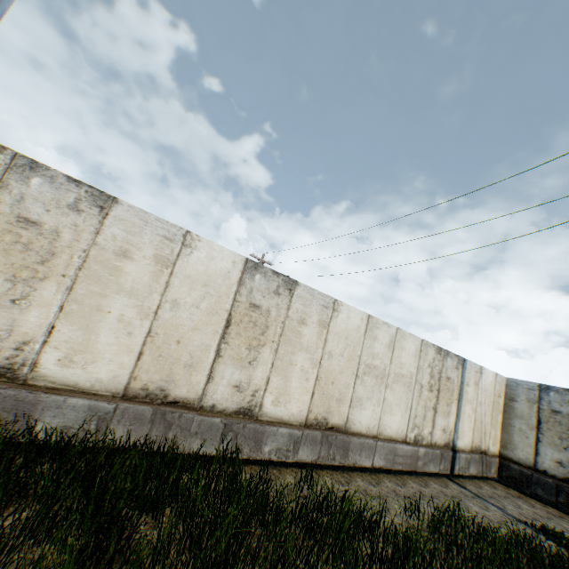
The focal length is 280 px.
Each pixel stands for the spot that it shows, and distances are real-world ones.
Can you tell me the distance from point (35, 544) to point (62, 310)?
8.82 feet

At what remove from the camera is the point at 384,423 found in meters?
7.53

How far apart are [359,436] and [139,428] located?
16.7 feet

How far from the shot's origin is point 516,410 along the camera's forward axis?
10.7m

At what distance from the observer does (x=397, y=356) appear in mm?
7957

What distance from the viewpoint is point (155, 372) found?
4699 mm

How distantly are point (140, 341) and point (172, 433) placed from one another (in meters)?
1.63

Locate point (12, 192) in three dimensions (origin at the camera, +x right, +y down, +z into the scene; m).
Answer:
(-3.72, -1.26, 3.89)

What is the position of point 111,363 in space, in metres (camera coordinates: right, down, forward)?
(-2.67, 1.21, 4.39)

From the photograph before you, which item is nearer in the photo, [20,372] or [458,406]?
[20,372]

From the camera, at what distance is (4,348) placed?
12.3 feet

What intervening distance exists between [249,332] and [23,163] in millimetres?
4294

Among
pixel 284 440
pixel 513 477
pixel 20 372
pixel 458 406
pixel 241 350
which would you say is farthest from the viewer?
pixel 513 477

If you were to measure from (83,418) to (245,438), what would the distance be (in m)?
2.73

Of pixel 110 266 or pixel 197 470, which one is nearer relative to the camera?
pixel 197 470

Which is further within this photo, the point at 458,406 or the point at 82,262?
the point at 458,406

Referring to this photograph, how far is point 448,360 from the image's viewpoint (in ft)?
30.4

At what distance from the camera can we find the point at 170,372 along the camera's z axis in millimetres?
4824

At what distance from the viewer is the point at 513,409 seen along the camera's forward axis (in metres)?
10.8

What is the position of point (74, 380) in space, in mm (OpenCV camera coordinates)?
(-3054, 1401, 4133)

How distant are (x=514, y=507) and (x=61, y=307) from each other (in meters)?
11.9

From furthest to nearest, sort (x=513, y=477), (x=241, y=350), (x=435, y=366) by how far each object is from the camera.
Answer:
(x=513, y=477) → (x=435, y=366) → (x=241, y=350)

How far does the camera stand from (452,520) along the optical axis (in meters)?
5.79
